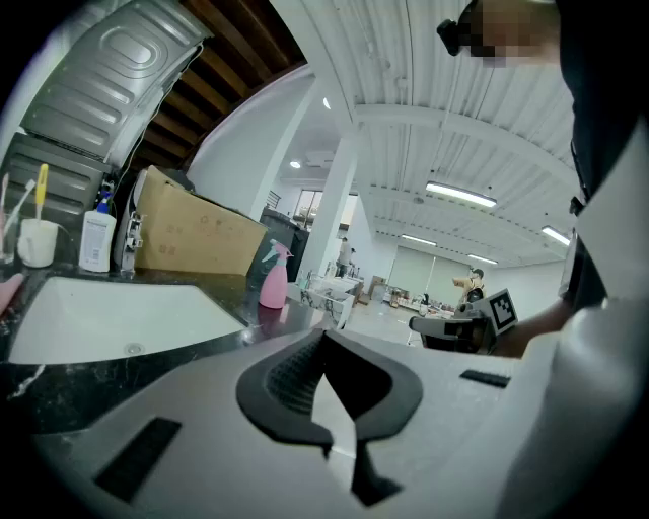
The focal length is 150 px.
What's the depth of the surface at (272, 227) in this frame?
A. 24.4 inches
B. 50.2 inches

B.

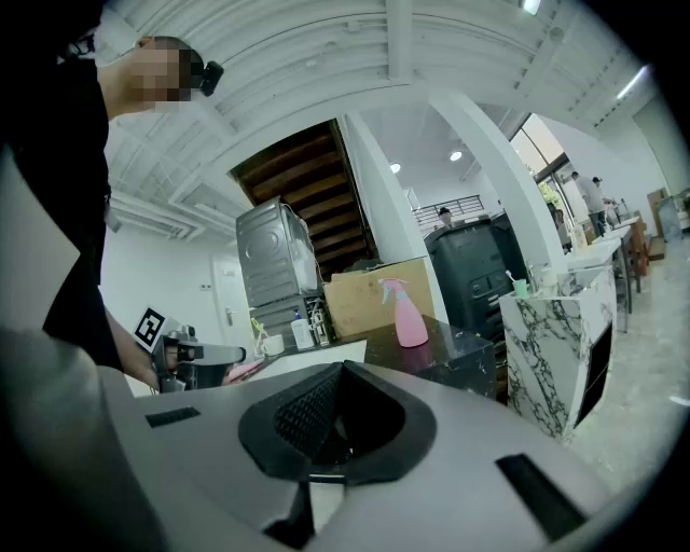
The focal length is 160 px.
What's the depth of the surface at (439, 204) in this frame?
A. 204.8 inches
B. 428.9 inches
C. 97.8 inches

A.

